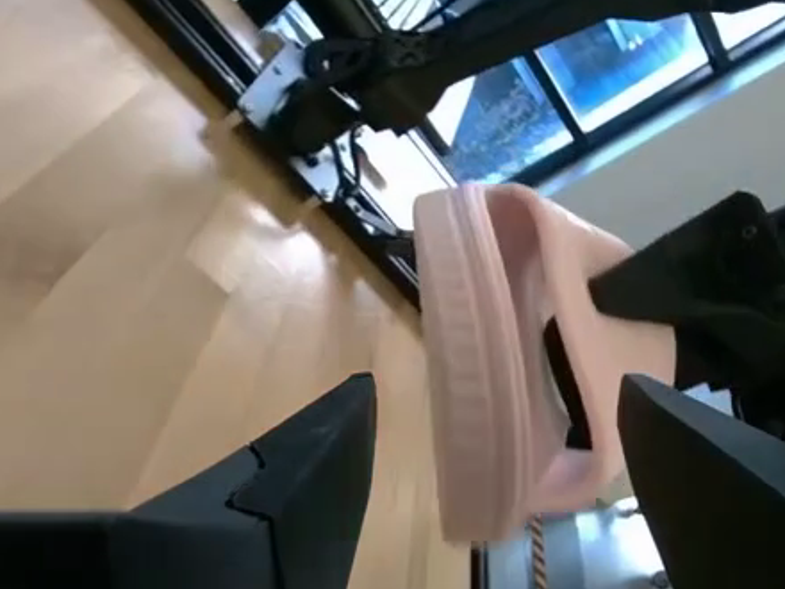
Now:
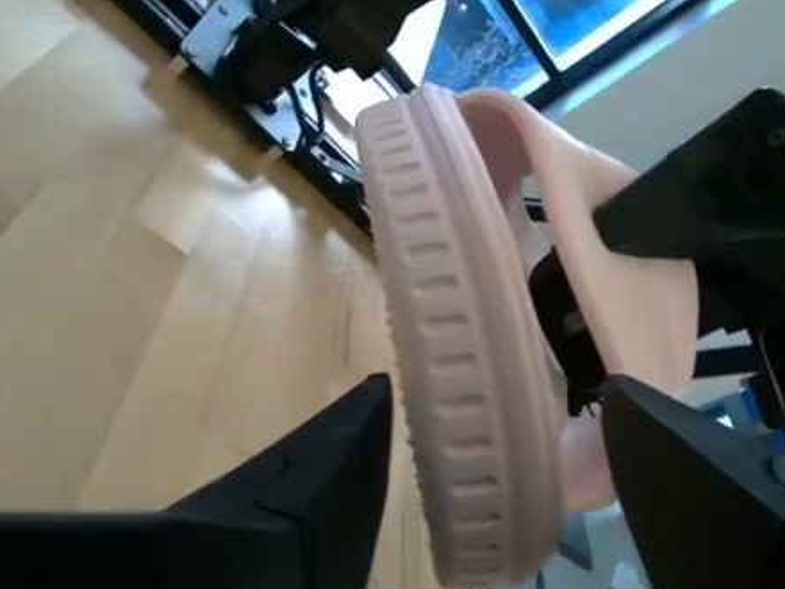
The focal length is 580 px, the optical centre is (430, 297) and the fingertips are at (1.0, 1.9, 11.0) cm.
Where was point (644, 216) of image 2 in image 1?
[632, 288]
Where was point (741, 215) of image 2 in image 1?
[715, 292]
